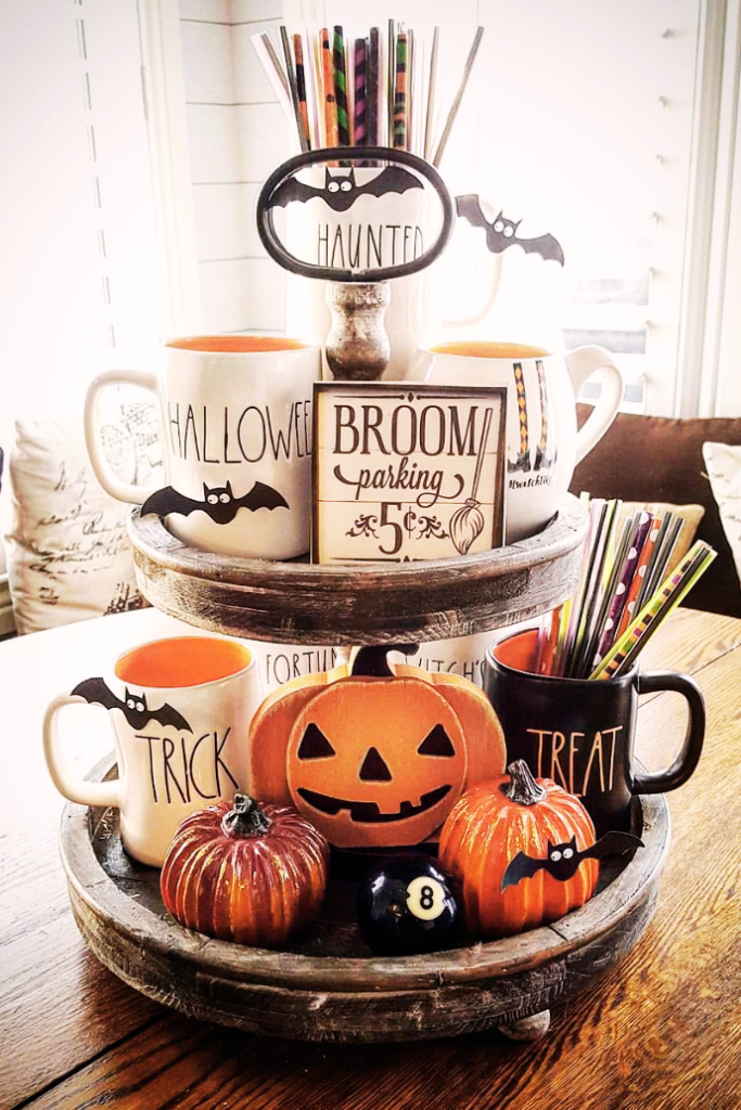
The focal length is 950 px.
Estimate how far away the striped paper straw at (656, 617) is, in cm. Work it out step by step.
Opposite edges: (709, 546), (604, 680)
Actual size ≈ 11.8 cm
Size in pixels = √((709 − 604)² + (680 − 546)²) = 170 px
Distance = focal length × actual size ÷ size in pixels = 950 × 11.8 ÷ 170 = 65.9 cm
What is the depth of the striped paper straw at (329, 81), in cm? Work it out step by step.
Opposite edges: (326, 29), (332, 147)
Actual size ≈ 7.7 cm
Size in pixels = √((332 − 326)² + (147 − 29)²) = 118 px
Distance = focal length × actual size ÷ size in pixels = 950 × 7.7 ÷ 118 = 62.0 cm
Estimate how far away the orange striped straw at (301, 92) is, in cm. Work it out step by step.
Opposite edges: (296, 33), (306, 150)
Actual size ≈ 8.0 cm
Size in pixels = √((306 − 296)² + (150 − 33)²) = 117 px
Distance = focal length × actual size ÷ size in pixels = 950 × 8.0 ÷ 117 = 65.0 cm
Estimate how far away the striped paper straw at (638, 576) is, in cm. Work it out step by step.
Opposite edges: (657, 517), (620, 637)
Actual size ≈ 9.2 cm
Size in pixels = √((657 − 620)² + (637 − 517)²) = 126 px
Distance = focal length × actual size ÷ size in pixels = 950 × 9.2 ÷ 126 = 69.4 cm
